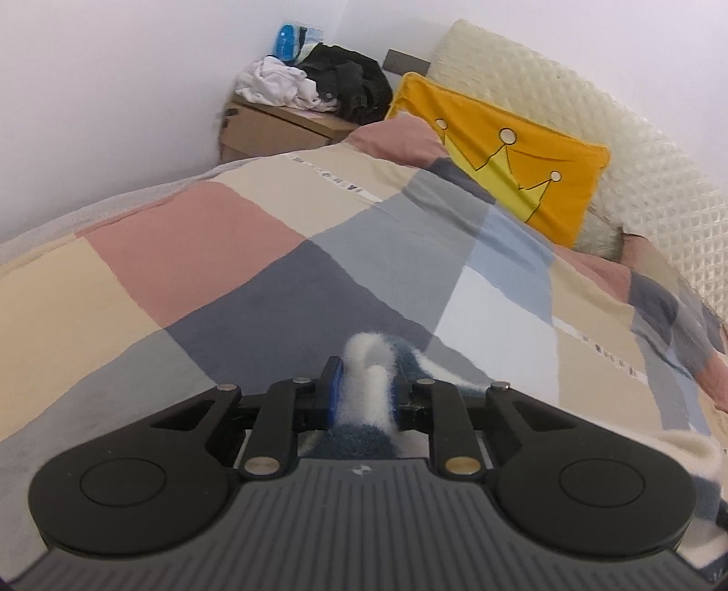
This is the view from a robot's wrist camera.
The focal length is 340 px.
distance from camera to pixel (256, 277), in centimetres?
About 29.0 centimetres.
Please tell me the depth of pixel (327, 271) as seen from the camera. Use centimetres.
About 33.7 centimetres.
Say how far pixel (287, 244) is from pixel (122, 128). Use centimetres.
About 71.8 centimetres.
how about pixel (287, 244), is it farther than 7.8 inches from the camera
Yes.
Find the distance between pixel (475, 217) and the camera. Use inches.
About 24.2 inches.
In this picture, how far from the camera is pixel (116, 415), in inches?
About 5.6 inches.
